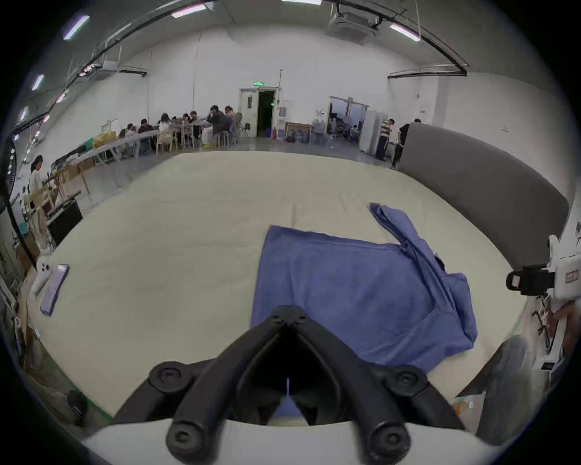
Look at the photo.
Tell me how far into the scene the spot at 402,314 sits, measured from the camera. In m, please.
Its depth is about 0.240 m.
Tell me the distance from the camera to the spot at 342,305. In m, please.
About 0.256 m from the camera.
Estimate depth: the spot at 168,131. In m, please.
About 3.465 m.
